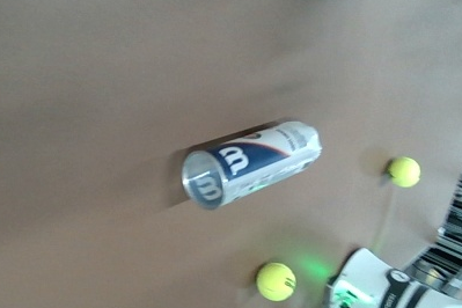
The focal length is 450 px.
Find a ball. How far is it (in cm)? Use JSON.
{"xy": [275, 279], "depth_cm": 77.9}
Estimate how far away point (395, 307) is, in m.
0.989
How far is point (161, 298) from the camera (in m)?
0.647
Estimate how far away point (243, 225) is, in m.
0.721
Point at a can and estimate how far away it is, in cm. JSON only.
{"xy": [224, 173], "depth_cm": 52.4}
